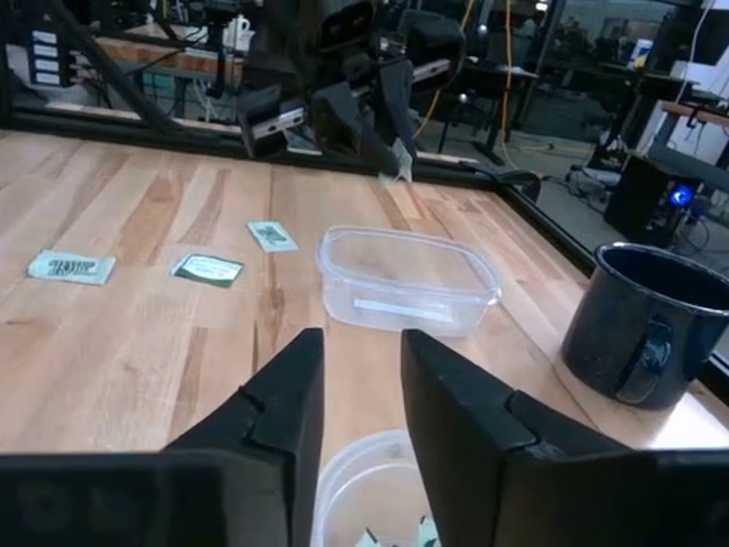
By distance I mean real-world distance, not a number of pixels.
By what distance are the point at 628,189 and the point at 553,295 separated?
11.181ft

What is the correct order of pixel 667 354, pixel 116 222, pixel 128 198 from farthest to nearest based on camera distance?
1. pixel 128 198
2. pixel 116 222
3. pixel 667 354

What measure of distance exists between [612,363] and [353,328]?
0.19 meters

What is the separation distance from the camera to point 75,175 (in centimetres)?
54.3

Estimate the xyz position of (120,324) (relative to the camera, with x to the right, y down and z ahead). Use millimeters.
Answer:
(-170, 35, 331)

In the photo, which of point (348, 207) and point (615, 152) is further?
point (615, 152)

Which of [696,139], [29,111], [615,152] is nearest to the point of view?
[29,111]

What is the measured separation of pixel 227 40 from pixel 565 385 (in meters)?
1.60

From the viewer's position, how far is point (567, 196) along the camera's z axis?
13.092ft

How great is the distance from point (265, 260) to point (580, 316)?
0.27 m

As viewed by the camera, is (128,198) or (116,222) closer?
(116,222)

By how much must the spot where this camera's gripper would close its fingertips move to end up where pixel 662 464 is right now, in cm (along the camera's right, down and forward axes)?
(2.2, -0.4, -7.0)

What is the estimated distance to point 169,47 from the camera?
5.096 ft

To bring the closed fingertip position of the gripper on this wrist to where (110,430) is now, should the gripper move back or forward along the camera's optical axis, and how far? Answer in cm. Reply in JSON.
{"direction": "forward", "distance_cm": 14.3}

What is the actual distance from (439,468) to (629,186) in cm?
385.5

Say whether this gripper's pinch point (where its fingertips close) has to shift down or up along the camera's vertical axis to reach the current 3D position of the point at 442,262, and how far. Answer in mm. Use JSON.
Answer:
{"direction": "up", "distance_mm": 30}

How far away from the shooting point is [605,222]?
3.58 metres

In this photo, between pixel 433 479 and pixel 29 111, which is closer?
pixel 433 479

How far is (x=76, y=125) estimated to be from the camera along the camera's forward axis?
655 mm

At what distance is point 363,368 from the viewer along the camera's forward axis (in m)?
0.34

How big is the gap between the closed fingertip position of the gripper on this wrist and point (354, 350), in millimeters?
255

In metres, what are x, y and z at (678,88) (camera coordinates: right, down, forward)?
(2.191, -1.295, 3.633)

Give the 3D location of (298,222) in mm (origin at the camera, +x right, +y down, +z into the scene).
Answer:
(-74, -56, 546)

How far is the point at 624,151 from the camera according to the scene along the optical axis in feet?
12.58

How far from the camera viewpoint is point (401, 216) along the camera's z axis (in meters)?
0.62

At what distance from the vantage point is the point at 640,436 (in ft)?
1.12

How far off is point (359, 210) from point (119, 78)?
0.36m
